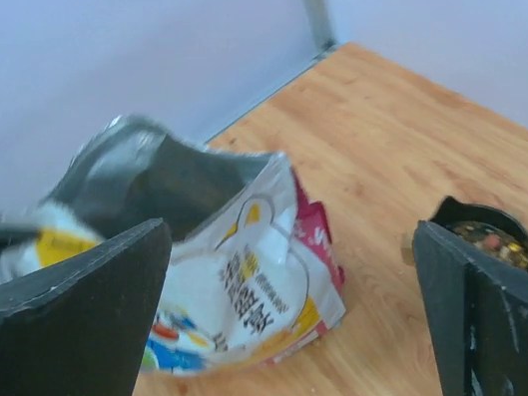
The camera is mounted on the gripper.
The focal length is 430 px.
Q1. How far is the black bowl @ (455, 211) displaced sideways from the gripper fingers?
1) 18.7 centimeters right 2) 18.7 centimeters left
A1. 1

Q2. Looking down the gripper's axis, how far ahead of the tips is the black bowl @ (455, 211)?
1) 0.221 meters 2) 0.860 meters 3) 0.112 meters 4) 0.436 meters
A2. 1

